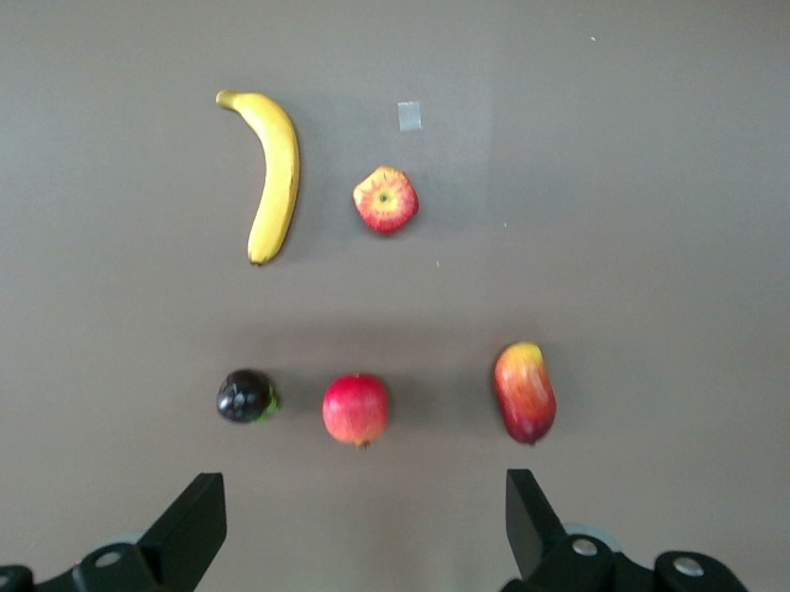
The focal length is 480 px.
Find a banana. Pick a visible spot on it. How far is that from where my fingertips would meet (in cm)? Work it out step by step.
Where the fingertips would meet: at (368, 482), depth ≈ 16.4 cm
Banana: at (264, 116), depth ≈ 50.3 cm
Ahead = object depth − fingertip depth = 50.3 − 16.4 = 33.9 cm
Right of the fingertips ≈ -13.1 cm
Down from the fingertips ≈ -25.8 cm
Total distance = √(ahead² + right² + down²) = √(33.9² + (-13.1)² + (-25.8)²) = 44.6 cm
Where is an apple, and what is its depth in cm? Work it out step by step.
Pixel: (385, 197)
Edge pixels: (362, 220), (409, 180)
Span in pixels = √((409 − 362)² + (220 − 180)²) = 62 px
Physical span ≈ 6.3 cm
Distance from the camera = focal length × physical span ÷ span in pixels = 480 × 6.3 ÷ 62 = 48.8 cm
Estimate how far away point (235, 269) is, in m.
0.564
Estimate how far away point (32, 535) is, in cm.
63.1
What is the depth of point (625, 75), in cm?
52.3
